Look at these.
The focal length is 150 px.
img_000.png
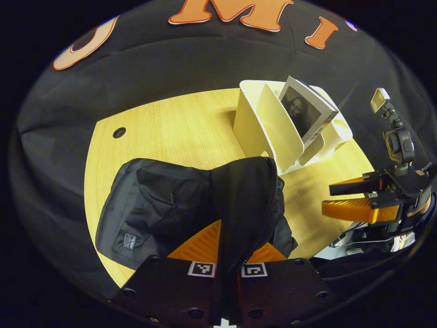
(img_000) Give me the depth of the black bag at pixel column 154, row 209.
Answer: 0.263 m.
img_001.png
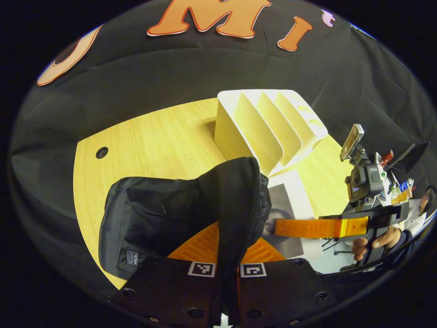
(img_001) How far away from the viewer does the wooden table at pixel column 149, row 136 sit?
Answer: 0.475 m.
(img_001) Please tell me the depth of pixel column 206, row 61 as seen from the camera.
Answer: 0.405 m.
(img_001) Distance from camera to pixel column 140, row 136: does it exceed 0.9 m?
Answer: No.
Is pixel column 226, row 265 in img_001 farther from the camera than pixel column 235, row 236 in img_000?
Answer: No.
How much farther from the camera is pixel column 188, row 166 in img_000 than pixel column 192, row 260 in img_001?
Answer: 0.327 m.
